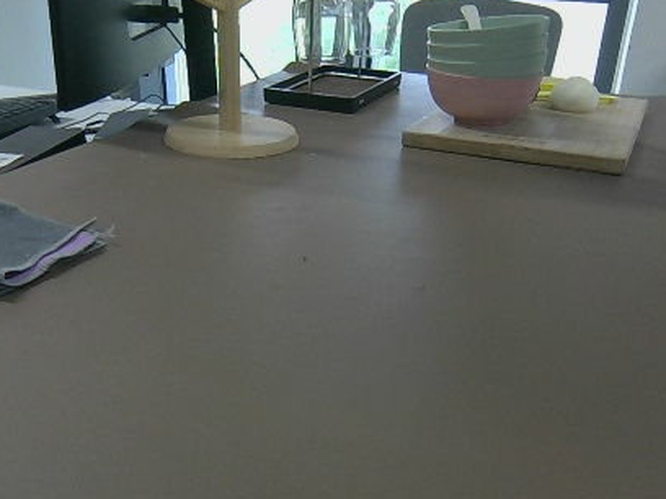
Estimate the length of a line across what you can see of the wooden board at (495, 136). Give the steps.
Real span ~ 26.1 cm
Endpoints: (402, 136), (635, 136)
Span in pixels = 635 - 402 = 233 px
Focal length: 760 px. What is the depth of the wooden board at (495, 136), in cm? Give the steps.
Distance = focal length * real span / span in pixels = 760 * 26.1 / 233 = 85.1 cm
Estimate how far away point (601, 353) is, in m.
0.457
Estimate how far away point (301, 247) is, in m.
0.589
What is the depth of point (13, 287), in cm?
50.8
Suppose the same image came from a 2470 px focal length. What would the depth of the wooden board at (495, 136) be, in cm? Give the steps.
Distance = focal length * real span / span in pixels = 2470 * 26.1 / 233 = 276.7 cm
